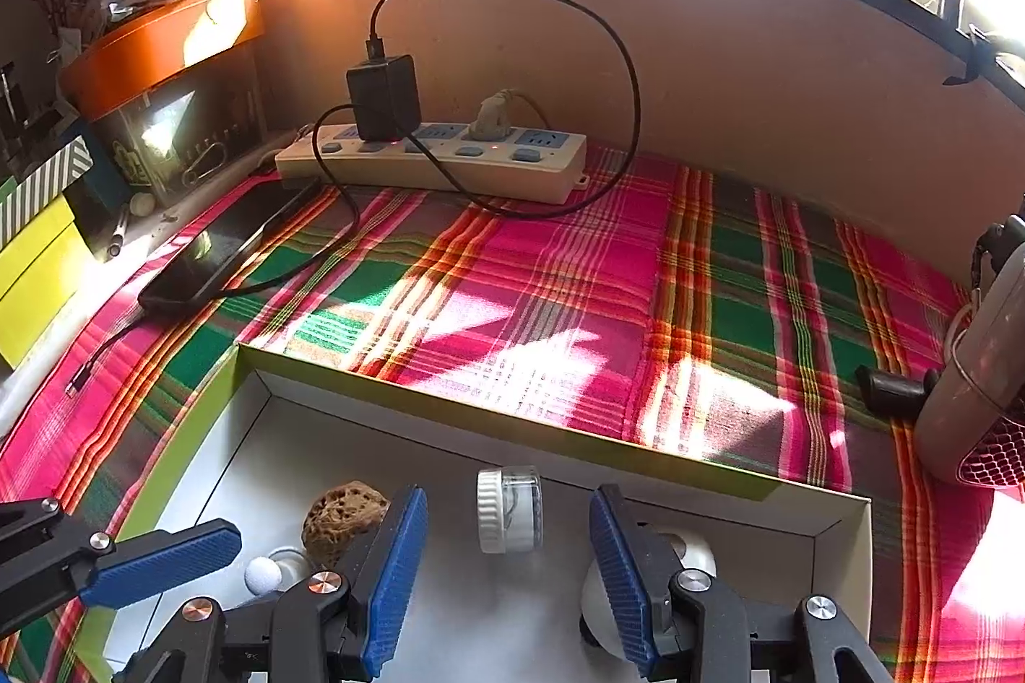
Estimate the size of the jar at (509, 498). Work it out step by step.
Actual size ≈ 2.5 cm
Opposite edges: (509, 467), (509, 552)
Apparent size = 552 − 467 = 85 px
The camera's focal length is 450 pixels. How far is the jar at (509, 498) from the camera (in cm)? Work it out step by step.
Depth = focal length × actual size ÷ apparent size = 450 × 2.5 ÷ 85 = 13.2 cm
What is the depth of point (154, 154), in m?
0.300
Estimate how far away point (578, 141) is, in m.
0.282
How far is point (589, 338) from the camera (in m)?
0.199
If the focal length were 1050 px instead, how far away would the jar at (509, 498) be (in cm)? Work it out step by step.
Depth = focal length × actual size ÷ apparent size = 1050 × 2.5 ÷ 85 = 30.9 cm
